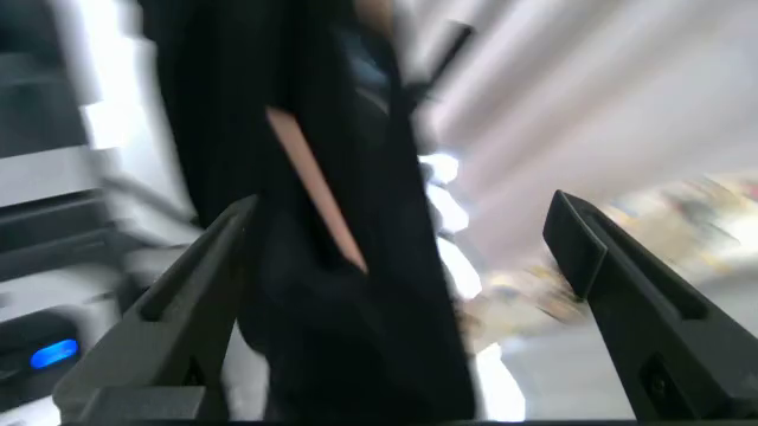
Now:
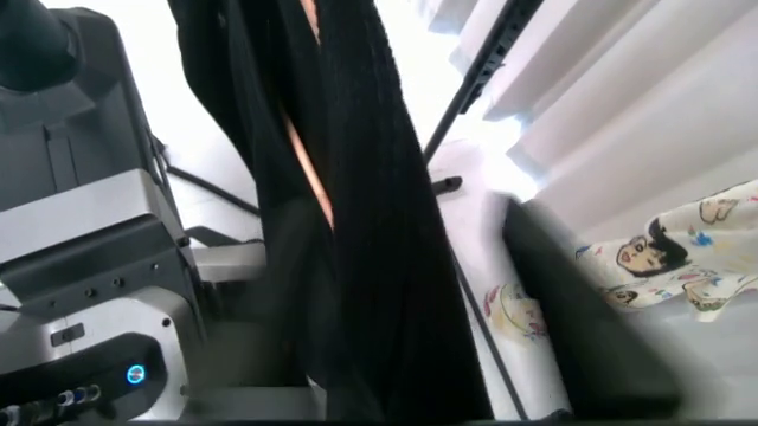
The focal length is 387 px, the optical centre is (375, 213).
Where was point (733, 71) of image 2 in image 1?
[602, 123]
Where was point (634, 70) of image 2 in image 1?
[532, 116]
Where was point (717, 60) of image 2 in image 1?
[591, 114]
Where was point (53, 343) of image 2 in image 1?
out of view
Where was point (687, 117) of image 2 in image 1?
[571, 158]
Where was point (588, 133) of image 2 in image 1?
[496, 167]
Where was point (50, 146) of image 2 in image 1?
out of view
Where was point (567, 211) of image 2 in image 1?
[478, 236]
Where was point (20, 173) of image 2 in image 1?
out of view
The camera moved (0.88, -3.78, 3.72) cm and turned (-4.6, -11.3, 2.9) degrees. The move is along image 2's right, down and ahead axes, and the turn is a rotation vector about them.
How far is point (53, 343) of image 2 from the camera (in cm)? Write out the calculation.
In image 1: out of view, so can't triangulate
Estimated depth ≈ 32.8 cm
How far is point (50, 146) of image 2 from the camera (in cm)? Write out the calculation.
In image 1: out of view, so can't triangulate
Estimated depth ≈ 38.0 cm
